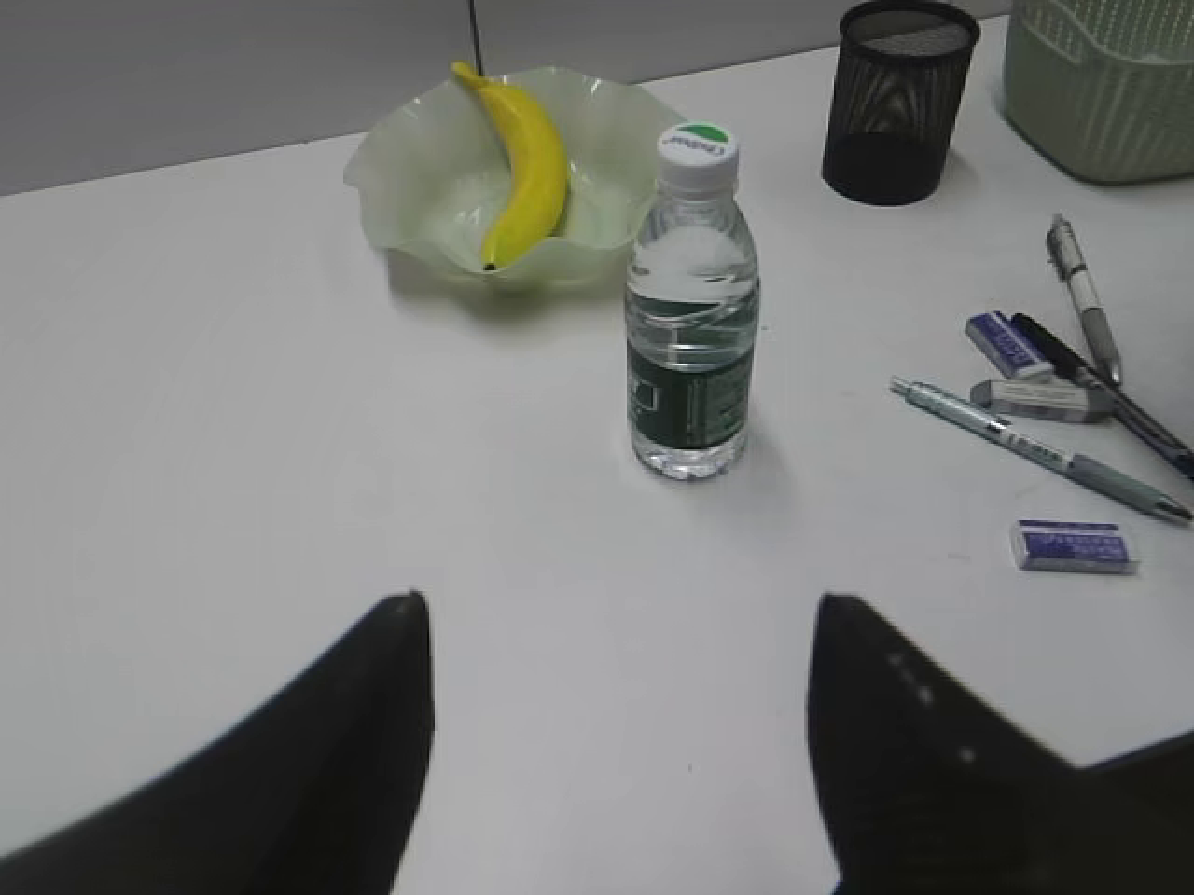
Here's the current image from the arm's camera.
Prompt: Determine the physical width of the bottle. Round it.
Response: 6 cm

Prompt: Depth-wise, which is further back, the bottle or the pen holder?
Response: the pen holder

